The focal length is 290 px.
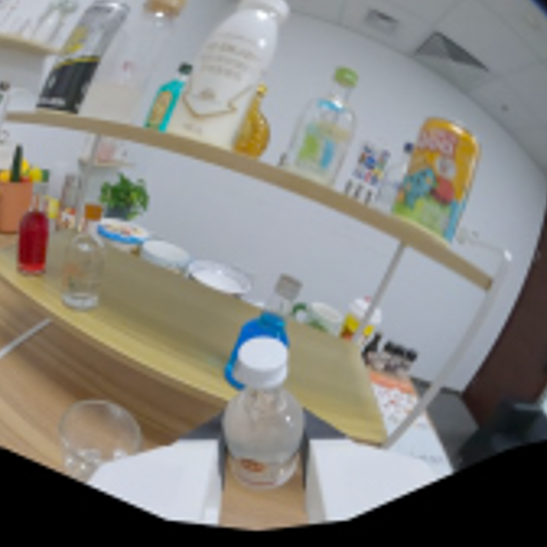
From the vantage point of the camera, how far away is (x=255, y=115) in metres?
0.26

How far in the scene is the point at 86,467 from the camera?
12.1cm

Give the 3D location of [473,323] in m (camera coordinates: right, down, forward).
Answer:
(0.154, 0.038, 0.175)

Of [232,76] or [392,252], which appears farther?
[392,252]

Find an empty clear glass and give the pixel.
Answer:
(99,434)

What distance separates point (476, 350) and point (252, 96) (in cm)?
300.3

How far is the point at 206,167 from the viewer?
190.4 centimetres

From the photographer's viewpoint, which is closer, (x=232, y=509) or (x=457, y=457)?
(x=232, y=509)

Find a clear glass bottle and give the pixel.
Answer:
(83, 268)

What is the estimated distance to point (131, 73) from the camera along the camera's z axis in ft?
0.53

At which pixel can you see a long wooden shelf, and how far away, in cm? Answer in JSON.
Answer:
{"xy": [187, 317], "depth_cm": 29.4}

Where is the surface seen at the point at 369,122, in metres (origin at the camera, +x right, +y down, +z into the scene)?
(0.706, -1.088, 1.759)

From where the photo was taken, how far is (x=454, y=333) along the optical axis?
2.17m

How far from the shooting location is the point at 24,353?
0.28 meters

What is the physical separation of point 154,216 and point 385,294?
1.89 metres

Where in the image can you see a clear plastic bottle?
(265, 428)

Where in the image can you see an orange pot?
(11,200)

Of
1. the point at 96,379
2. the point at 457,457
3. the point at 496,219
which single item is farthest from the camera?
the point at 496,219

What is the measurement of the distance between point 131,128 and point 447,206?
0.22m

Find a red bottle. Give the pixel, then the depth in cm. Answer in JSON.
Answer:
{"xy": [34, 239], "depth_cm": 20.8}

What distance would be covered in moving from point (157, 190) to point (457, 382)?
3280mm

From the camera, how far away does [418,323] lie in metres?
2.15

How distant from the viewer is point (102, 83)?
156mm
